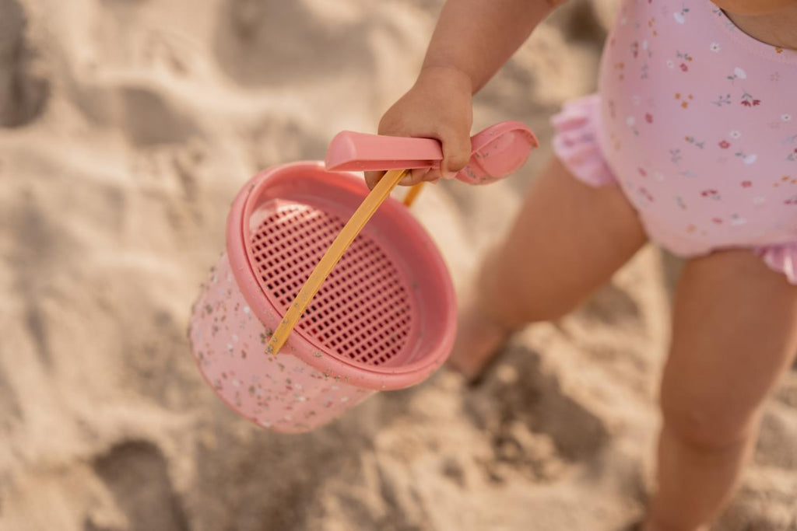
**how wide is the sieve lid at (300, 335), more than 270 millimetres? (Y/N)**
N

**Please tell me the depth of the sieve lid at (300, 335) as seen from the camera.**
73.6 centimetres

